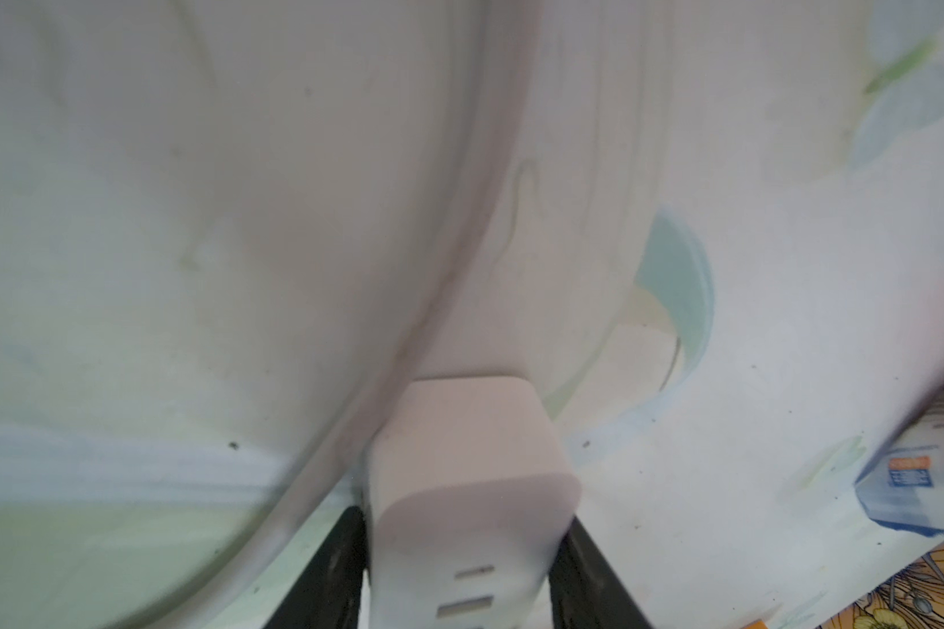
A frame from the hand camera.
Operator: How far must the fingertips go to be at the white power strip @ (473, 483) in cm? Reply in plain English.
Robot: It's 3.7cm.
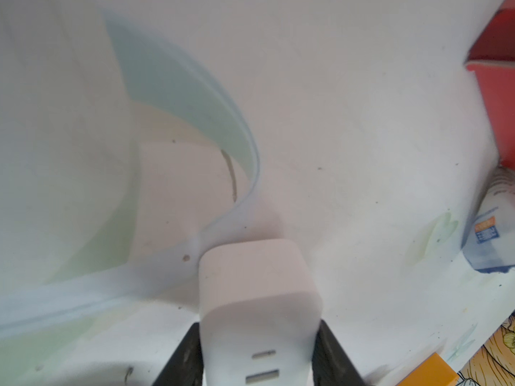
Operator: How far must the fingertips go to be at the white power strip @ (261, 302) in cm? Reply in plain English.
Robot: It's 3.3cm.
